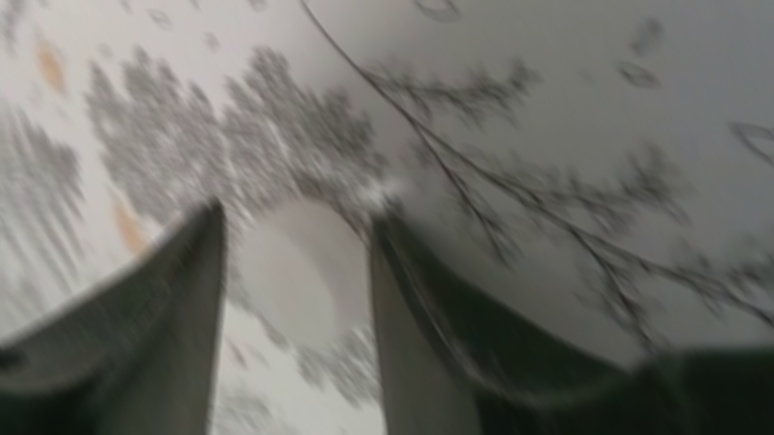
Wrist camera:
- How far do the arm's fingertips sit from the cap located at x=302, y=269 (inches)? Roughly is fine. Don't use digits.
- One inch
